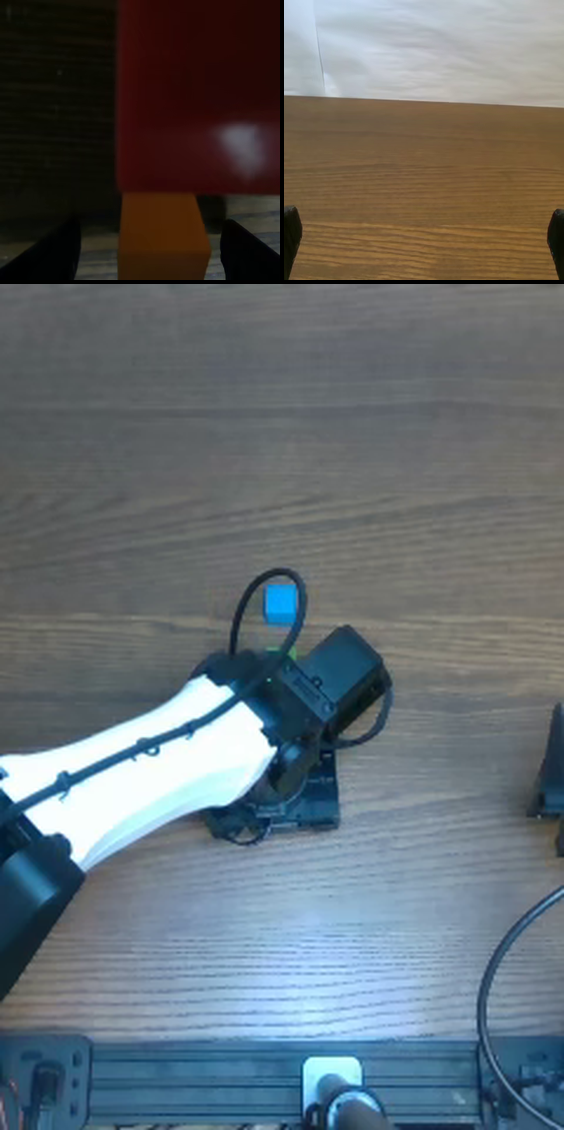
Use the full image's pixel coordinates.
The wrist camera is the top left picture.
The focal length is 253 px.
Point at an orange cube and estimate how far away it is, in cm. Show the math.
Position in the image: (162, 238)
Edge pixels: (119, 235), (207, 235)
Apparent size = 207 - 119 = 88 px
True size ≈ 2.4 cm
Distance from the camera = focal length · true size / apparent size = 253 · 2.4 / 88 = 6.9 cm
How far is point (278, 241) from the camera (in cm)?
10.5
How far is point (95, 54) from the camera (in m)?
0.07
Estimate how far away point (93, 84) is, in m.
0.07
